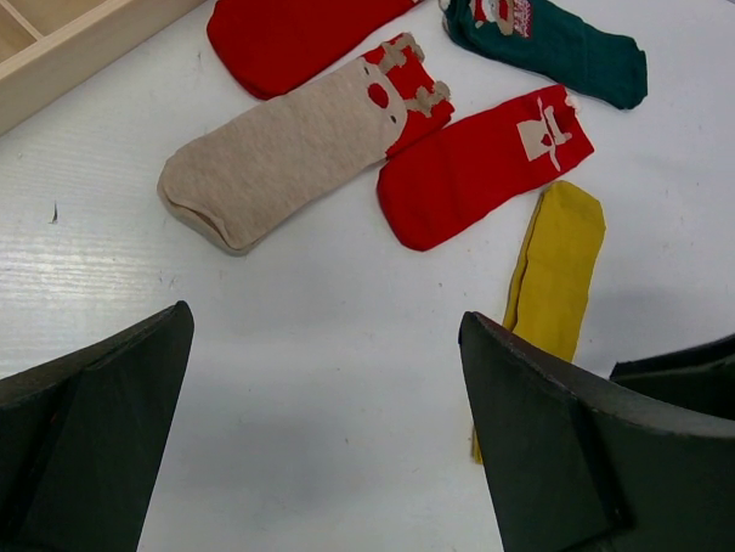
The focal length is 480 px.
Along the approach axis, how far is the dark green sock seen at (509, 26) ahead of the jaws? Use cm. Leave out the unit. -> 37.8
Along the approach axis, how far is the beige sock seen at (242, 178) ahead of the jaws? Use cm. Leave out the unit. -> 16.8
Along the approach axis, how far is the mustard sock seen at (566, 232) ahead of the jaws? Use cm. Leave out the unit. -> 22.5
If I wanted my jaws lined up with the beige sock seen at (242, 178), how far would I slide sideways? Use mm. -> left 66
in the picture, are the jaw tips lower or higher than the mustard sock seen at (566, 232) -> lower
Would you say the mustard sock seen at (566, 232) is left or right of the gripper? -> right
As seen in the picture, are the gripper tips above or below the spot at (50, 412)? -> above
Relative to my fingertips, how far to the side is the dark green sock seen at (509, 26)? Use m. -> right 0.157
